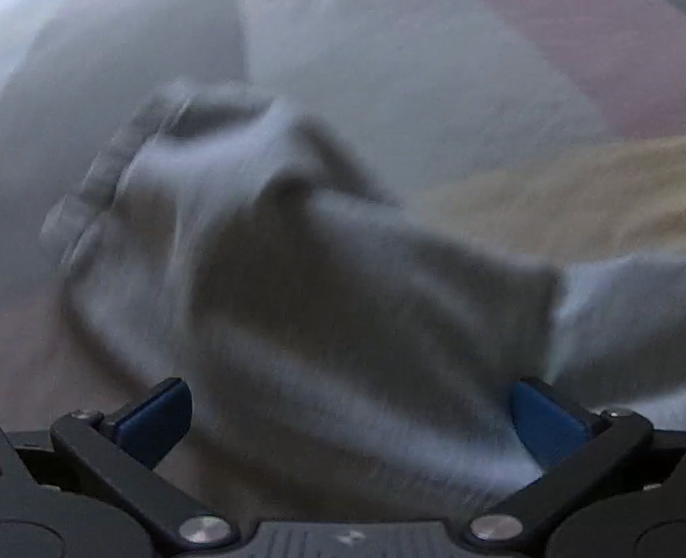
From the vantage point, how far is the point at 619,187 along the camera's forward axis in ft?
0.60

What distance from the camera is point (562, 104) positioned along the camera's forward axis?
217mm

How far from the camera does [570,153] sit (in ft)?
0.65

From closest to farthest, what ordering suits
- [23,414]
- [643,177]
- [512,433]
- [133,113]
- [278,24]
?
[512,433], [23,414], [643,177], [133,113], [278,24]

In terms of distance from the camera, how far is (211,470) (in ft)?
0.44

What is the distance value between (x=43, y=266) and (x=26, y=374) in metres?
0.06

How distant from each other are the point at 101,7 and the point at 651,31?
0.51m

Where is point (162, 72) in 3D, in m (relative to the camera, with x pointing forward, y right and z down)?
(0.289, -0.119, -0.134)

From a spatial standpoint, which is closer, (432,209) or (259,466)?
(259,466)

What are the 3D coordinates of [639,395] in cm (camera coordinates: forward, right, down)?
(12.2, 8.5, 3.4)

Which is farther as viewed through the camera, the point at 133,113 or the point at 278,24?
the point at 278,24

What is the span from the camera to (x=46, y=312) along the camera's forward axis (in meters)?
0.18

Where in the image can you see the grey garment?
(303, 284)

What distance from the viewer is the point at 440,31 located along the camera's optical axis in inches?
10.65

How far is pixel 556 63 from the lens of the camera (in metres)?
0.24

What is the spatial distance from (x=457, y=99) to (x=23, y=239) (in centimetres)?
23.1

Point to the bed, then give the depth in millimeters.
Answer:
(423, 3), 298 millimeters

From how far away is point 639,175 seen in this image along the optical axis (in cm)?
18.6

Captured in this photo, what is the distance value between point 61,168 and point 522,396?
0.26 meters
